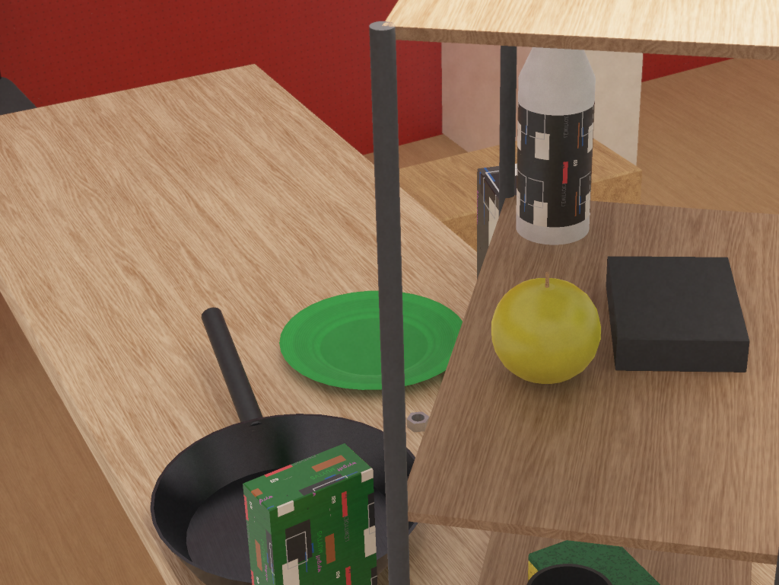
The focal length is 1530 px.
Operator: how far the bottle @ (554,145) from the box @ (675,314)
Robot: ~0.17 m
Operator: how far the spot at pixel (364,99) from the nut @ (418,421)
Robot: ~2.51 m
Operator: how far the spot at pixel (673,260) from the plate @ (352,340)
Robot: ~0.59 m
